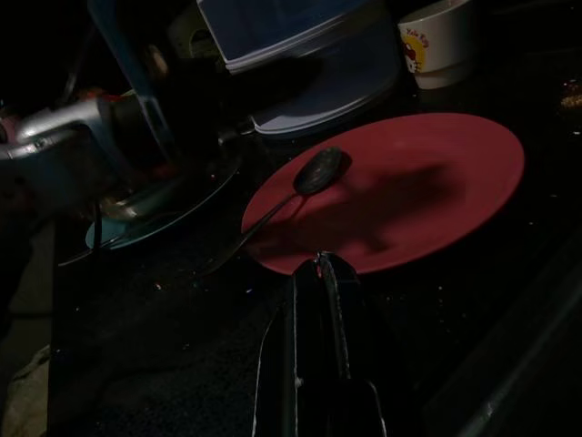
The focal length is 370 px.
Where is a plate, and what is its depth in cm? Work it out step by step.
Location: (427, 177)
Opposite edges: (255, 237), (521, 148)
Apparent size = sqrt((521 - 255)**2 + (237 - 148)**2) = 280 px
Real size ~ 20.7 cm
Distance from the camera = focal length * real size / apparent size = 370 * 20.7 / 280 = 27.4 cm
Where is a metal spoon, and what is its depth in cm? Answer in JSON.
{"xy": [318, 173], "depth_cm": 35.2}
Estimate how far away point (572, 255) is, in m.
0.20
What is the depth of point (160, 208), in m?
0.42
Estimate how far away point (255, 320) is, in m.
0.25
